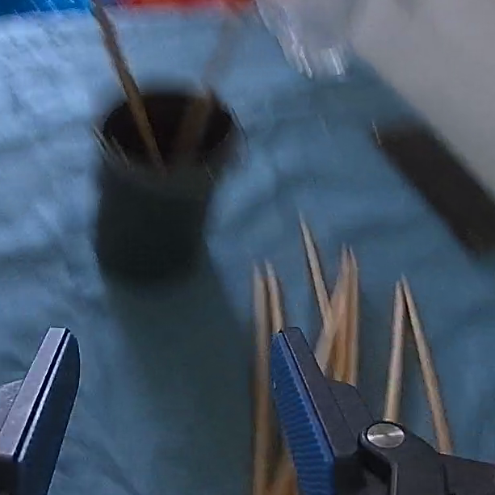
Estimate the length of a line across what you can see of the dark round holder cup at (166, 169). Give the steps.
True size: about 11.3 cm
Endpoints: (163, 278), (169, 90)
Size in the image = sqrt((169 - 163)^2 + (278 - 90)^2) = 188 px
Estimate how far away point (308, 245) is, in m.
0.35
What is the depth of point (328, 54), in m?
0.54
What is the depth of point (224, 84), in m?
0.48
